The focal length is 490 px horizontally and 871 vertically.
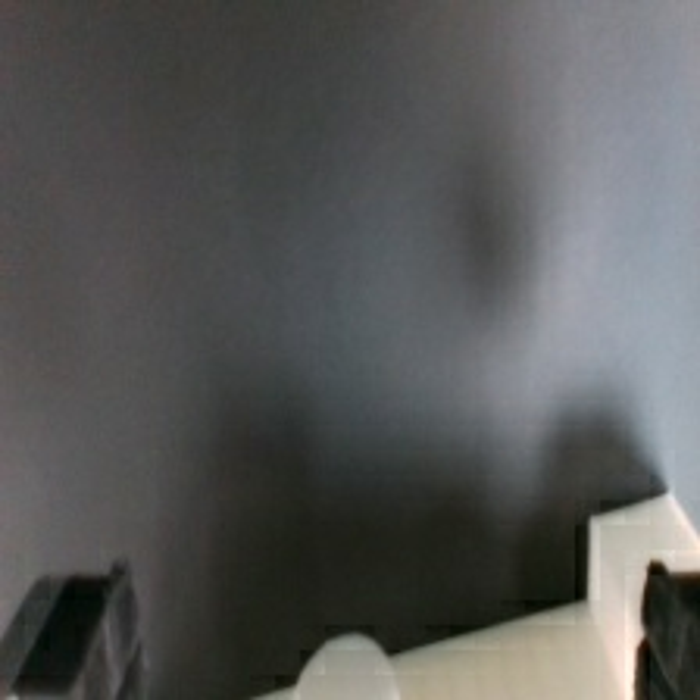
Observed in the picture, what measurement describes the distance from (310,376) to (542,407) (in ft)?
0.172

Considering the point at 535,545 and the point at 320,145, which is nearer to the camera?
the point at 320,145

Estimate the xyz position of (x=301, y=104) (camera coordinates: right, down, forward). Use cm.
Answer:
(-1.0, -2.5, 9.1)

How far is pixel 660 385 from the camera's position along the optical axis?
0.113 m

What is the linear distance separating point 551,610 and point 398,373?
0.057 meters

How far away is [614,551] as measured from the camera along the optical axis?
0.114 meters

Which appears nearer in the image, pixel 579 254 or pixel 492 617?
pixel 579 254

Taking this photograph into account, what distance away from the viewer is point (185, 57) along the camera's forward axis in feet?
0.288

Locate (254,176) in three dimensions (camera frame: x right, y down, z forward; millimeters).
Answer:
(-19, -18, 94)

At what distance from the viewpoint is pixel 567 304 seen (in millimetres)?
106

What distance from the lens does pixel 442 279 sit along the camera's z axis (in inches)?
4.03

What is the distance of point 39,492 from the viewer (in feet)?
0.348

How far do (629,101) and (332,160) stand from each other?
58 mm

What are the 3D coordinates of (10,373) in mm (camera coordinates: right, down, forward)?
(-69, 3, 99)

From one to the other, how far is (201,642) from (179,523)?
0.066 feet

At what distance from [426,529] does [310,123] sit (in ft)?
0.196

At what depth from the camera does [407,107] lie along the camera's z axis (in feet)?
0.305

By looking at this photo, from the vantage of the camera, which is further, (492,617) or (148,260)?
(492,617)

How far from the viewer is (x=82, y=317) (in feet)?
0.320

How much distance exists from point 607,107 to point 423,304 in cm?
4.1

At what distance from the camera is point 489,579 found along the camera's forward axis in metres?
0.123
